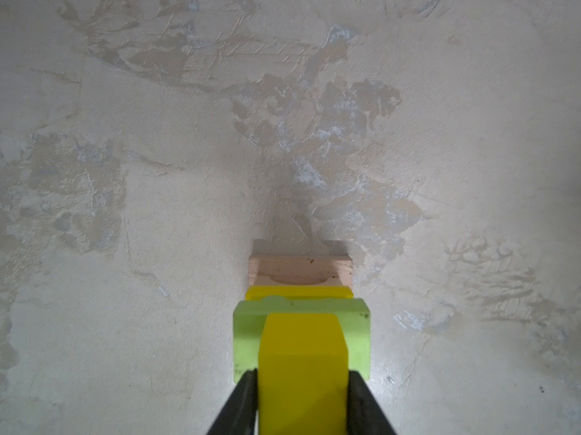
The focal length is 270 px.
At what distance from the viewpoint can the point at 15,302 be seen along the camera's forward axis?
0.214 metres

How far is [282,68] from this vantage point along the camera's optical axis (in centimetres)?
19.7

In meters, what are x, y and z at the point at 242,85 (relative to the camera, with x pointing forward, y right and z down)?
(0.199, -0.036, -0.093)

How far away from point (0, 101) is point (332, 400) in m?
0.292

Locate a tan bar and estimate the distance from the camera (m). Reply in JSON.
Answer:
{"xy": [302, 266], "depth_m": 0.190}

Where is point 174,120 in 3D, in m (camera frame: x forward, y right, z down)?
(0.202, -0.086, -0.069)

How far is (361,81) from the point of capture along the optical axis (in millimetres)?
196

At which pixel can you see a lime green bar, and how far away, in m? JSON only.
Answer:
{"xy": [248, 335], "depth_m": 0.117}

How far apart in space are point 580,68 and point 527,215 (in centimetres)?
11.3

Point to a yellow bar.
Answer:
[300, 291]

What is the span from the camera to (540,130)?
0.639 ft

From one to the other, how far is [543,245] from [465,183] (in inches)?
3.09

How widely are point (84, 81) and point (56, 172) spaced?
6.8 centimetres

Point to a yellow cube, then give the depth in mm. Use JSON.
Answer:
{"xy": [304, 351], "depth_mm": 87}

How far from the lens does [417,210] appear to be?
20.1cm

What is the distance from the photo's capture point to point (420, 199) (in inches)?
7.89

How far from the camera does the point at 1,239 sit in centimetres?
21.1

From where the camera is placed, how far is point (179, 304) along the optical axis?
0.210m
